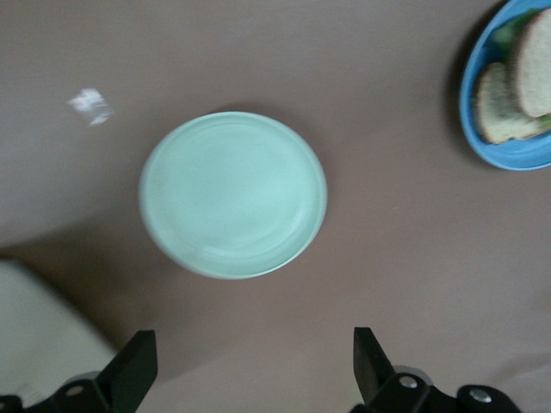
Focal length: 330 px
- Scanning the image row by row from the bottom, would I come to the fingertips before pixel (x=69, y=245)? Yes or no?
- Yes.
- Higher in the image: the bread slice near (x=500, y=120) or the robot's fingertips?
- The bread slice near (x=500, y=120) is higher in the image.
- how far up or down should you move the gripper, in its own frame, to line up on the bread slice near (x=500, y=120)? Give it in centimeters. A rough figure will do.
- It's 14 centimeters up in the gripper's frame.
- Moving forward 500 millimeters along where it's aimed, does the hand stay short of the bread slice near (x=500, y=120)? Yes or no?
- No.
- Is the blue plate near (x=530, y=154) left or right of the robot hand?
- Easy: right.
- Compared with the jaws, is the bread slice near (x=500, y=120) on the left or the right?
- My answer: right.
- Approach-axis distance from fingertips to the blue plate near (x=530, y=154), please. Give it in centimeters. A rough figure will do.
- The blue plate near (x=530, y=154) is 24 centimeters ahead.
